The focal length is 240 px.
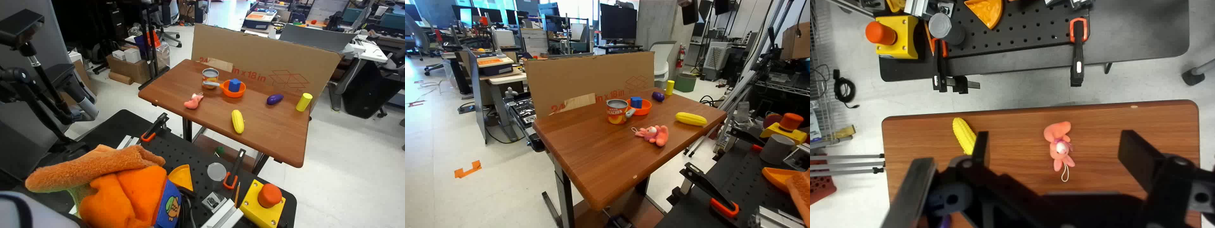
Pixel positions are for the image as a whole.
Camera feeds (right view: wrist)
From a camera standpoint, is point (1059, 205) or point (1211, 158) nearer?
point (1059, 205)

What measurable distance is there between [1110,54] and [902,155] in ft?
1.531

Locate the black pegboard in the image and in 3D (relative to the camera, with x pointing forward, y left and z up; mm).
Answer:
(1012, 32), at (450, 0, 153)

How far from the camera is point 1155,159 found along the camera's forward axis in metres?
0.124

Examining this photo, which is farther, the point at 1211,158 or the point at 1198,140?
the point at 1211,158

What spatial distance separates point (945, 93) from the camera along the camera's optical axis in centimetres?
141.0

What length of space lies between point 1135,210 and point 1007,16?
429 mm

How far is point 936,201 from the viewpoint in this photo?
0.357ft

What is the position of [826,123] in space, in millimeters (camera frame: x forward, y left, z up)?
(1627, 1257, -64)

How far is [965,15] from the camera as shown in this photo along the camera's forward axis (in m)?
0.470

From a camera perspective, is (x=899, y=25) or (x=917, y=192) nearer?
(x=917, y=192)

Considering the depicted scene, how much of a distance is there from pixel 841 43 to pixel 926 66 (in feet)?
4.816

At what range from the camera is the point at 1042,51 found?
0.452 metres

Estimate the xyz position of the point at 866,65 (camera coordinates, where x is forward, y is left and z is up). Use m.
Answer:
(1.552, 0.939, 0.314)

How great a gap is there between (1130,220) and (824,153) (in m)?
2.117

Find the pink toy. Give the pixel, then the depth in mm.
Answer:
(1058, 142), 407 mm

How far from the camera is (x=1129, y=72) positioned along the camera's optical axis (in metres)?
1.124

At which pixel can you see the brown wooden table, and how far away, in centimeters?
(1015, 127), 45.3 centimeters

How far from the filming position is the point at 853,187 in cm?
166.8

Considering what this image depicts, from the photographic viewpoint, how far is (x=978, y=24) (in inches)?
18.34
